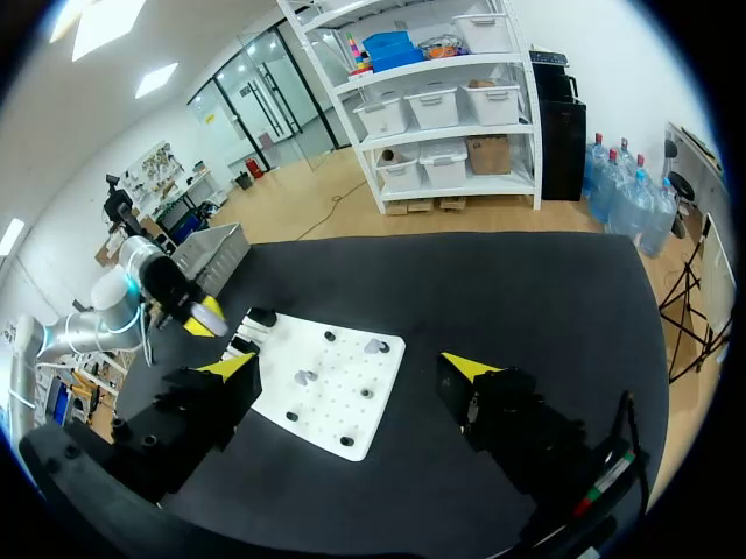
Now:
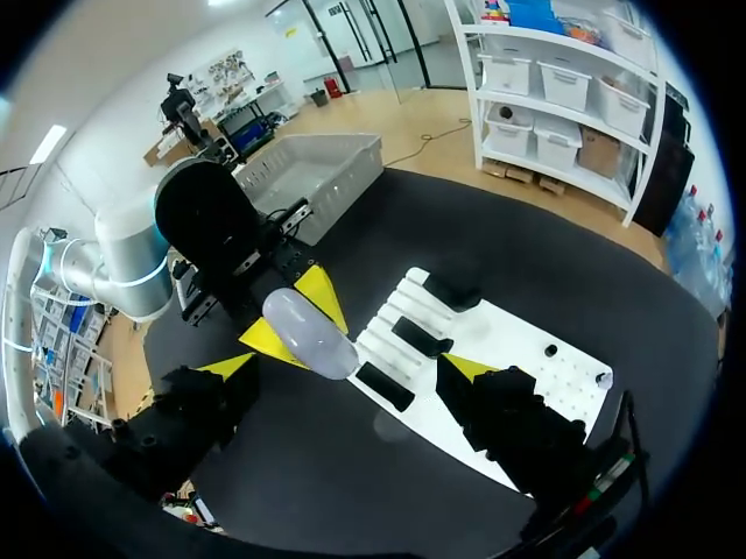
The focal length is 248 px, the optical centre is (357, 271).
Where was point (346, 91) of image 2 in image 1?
[267, 169]
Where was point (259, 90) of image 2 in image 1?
[189, 181]
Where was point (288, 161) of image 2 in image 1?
[197, 253]
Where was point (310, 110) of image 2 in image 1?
[238, 194]
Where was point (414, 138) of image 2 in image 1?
[326, 202]
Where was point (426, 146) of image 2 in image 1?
[336, 207]
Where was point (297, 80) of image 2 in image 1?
[222, 166]
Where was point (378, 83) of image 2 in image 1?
[293, 155]
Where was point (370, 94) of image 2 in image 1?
[288, 168]
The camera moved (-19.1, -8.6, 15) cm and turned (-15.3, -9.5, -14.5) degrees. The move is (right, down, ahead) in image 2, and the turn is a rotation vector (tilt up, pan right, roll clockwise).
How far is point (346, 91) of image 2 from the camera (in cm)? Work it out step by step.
Same point in image 1: (267, 169)
Lens distortion: too large to triangulate
Depth ~ 348.5 cm
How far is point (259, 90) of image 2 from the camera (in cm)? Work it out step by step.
Same point in image 1: (189, 181)
Lens distortion: too large to triangulate
Depth ~ 313.5 cm
